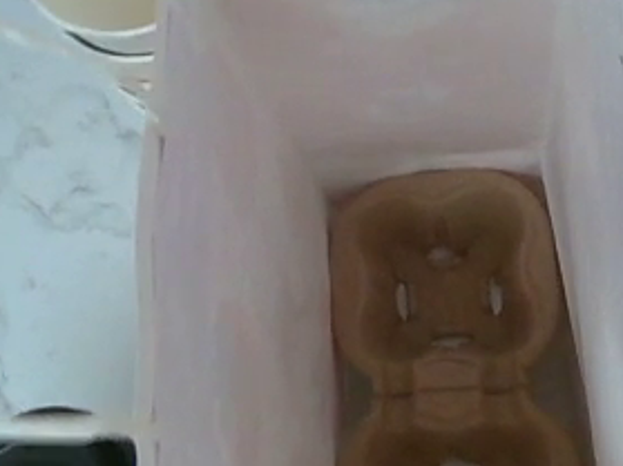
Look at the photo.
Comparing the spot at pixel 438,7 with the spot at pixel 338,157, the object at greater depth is the spot at pixel 338,157.
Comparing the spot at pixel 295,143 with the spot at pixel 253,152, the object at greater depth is the spot at pixel 295,143.
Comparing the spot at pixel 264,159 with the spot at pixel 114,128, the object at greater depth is the spot at pixel 114,128.
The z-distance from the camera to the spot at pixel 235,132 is 29.0 cm.
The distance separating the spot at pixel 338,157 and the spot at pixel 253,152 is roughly 9.3 cm.
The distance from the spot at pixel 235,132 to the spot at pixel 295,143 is 9.1 cm.
